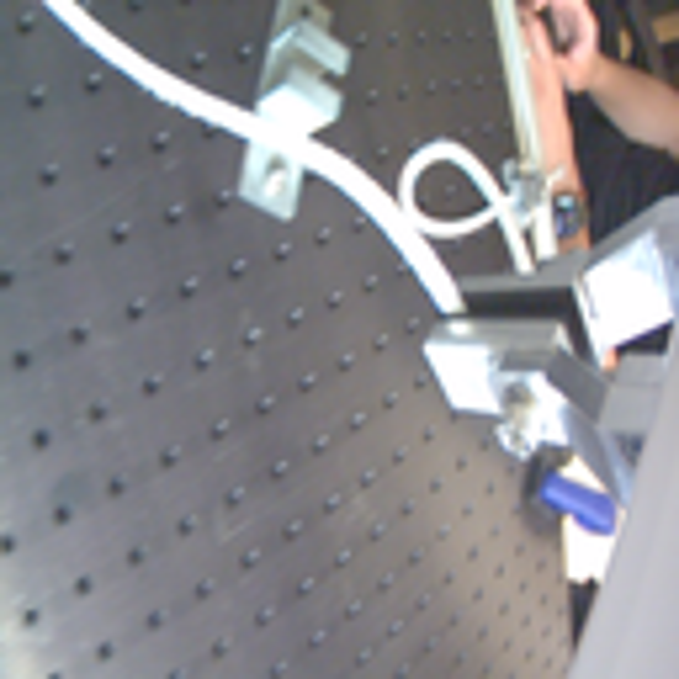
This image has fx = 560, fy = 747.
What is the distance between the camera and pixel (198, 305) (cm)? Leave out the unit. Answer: 23.9
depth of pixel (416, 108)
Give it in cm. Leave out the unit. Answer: 31.6
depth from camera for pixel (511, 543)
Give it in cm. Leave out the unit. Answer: 37.7
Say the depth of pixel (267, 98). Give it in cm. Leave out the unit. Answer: 24.6
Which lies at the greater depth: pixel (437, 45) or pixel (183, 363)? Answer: pixel (437, 45)
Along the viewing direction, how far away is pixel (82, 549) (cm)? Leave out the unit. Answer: 20.8
